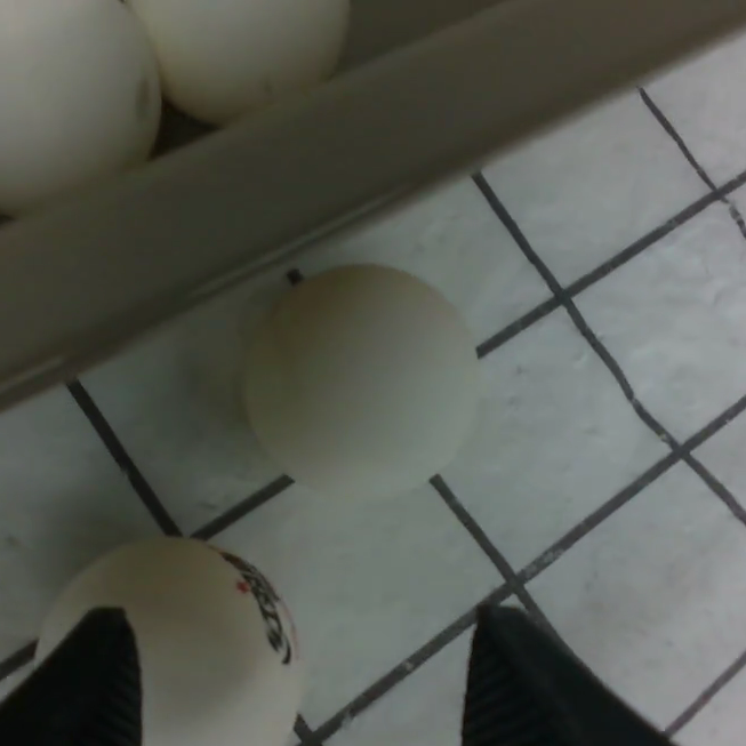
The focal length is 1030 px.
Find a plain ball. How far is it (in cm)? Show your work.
Position in the image: (365, 363)
Edges: (256, 339), (471, 425)
Size in the image = sqrt((471 - 256)**2 + (425 - 339)**2) = 232 px
Actual size ~ 3.9 cm
Depth = focal length * actual size / size in the image = 1030 * 3.9 / 232 = 17.3 cm
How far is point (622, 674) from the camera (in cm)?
19.4
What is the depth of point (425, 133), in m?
0.11
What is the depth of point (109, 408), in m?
0.18
